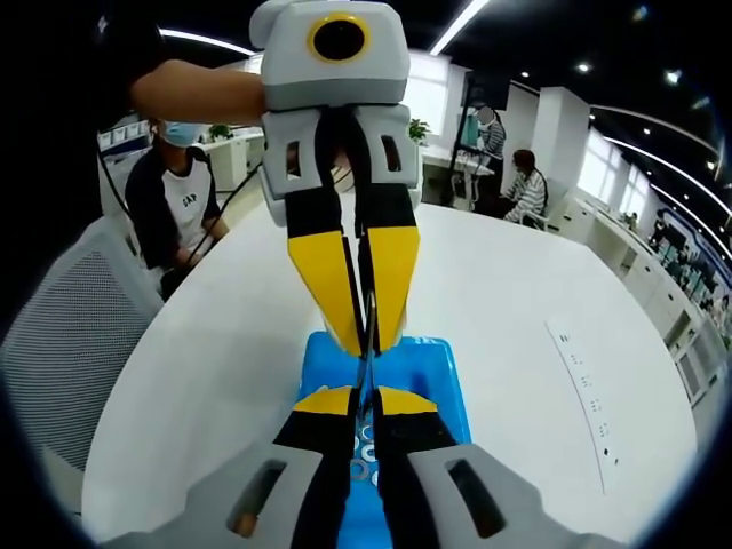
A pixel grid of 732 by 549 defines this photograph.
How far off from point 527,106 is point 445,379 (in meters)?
4.950

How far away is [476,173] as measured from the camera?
70.77 inches

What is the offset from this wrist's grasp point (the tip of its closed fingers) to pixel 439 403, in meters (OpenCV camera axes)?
(0.057, 0.044, 0.056)

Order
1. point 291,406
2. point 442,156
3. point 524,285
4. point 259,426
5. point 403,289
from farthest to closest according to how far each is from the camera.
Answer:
point 442,156 > point 524,285 > point 291,406 > point 259,426 > point 403,289

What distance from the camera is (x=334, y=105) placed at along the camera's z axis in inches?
4.21

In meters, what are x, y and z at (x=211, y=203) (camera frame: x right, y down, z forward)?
(-0.586, -0.285, 0.731)

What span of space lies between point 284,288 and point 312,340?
0.474 ft

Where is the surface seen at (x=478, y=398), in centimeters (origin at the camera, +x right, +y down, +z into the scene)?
(11.5, 12.4, 21.1)

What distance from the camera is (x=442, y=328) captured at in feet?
0.944

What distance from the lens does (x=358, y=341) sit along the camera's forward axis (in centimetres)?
8.4

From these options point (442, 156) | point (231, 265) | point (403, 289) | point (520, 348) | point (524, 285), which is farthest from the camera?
point (442, 156)

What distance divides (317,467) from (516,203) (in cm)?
225.2

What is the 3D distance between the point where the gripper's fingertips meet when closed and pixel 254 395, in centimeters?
13.6

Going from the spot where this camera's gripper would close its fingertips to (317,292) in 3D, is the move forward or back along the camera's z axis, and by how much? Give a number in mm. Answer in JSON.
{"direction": "back", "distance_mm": 42}

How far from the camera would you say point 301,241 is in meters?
0.086

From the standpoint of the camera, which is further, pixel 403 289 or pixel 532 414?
pixel 532 414

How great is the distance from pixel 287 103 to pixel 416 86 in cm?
436.2

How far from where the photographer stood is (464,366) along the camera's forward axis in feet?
0.799

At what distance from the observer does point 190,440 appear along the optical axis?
134 millimetres

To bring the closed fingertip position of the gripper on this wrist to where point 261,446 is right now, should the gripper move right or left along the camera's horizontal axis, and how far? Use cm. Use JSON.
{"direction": "left", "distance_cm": 3.5}

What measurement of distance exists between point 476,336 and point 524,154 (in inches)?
77.65

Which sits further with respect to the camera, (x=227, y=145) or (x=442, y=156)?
(x=227, y=145)

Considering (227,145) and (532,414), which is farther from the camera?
(227,145)

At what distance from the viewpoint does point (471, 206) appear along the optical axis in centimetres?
207.1

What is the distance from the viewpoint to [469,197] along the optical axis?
6.689 ft

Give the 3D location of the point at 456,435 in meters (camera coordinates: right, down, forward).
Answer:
(0.065, 0.115, 0.143)
